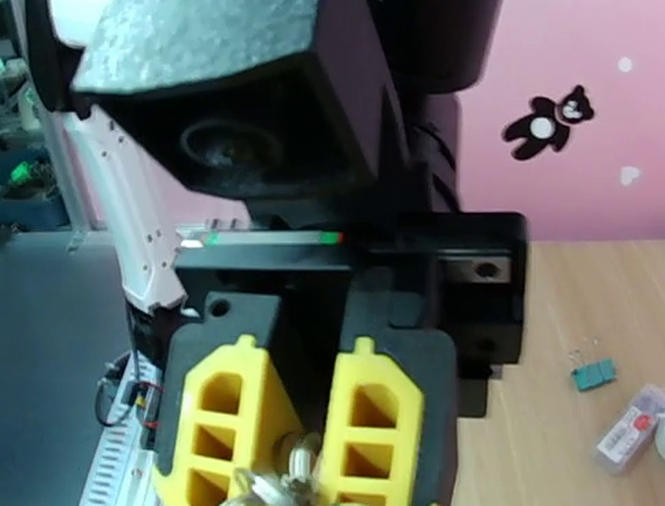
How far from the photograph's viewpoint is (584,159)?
2.699 ft

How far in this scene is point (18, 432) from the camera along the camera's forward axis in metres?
0.562

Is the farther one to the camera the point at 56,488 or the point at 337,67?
the point at 56,488

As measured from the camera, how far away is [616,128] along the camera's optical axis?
0.790 metres

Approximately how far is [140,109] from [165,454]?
8.2 cm

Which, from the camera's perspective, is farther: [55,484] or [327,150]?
[55,484]

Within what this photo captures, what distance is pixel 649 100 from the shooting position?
0.760 metres

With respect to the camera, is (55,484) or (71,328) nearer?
(55,484)

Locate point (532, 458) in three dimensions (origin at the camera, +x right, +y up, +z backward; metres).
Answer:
(0.207, -0.210, -0.538)

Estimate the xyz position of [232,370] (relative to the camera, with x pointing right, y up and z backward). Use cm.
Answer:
(-2.3, -2.7, -12.9)

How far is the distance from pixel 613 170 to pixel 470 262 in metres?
0.817

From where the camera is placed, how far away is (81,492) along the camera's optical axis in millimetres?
509

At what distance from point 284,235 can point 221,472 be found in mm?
66

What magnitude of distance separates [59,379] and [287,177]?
0.644 meters

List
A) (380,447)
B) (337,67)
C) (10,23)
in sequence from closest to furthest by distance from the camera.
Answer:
(337,67), (380,447), (10,23)

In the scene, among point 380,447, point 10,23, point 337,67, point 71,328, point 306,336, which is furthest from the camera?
point 10,23

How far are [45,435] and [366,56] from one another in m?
0.622

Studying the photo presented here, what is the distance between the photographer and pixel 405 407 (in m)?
0.117

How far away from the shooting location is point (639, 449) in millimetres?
528

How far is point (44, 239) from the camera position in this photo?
862 mm

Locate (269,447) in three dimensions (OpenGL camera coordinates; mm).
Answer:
(-14, -45, -128)

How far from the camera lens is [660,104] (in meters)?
0.761

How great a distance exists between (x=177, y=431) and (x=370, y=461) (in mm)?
45
